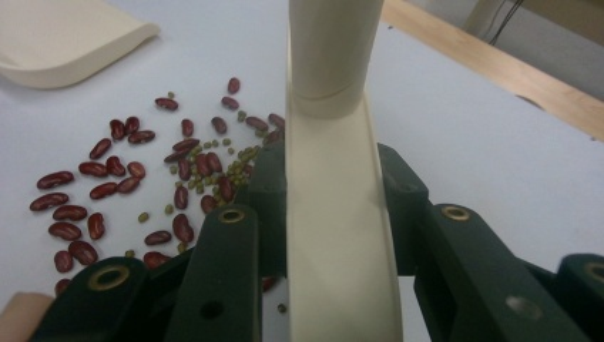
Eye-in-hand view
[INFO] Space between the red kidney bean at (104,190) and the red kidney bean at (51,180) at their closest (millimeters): 15 millimetres
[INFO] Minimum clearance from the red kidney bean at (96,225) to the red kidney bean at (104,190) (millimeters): 10 millimetres
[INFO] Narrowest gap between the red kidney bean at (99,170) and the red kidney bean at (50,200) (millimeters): 15 millimetres
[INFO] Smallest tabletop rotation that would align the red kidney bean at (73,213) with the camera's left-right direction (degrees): 3 degrees
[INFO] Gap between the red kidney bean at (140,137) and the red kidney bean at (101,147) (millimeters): 10 millimetres
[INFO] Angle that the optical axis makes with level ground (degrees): 56 degrees
